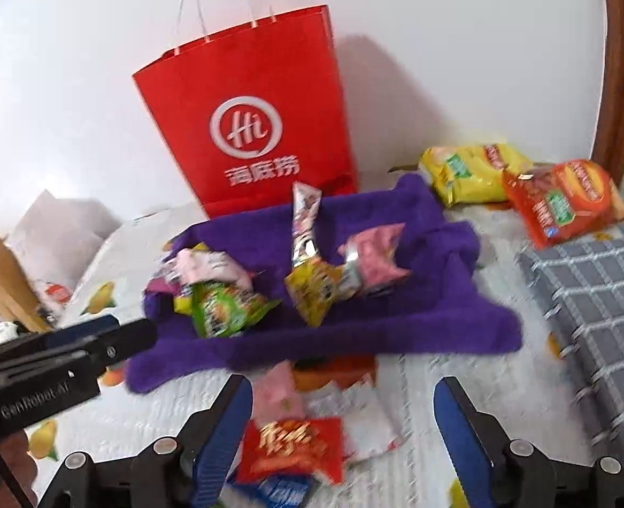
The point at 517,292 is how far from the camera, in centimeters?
28.6 cm
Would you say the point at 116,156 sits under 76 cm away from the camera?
yes
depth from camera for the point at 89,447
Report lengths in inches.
9.9 in
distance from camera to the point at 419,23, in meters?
0.363 m
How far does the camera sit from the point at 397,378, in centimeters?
25.1 cm
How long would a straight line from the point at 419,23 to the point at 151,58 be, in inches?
15.6 in
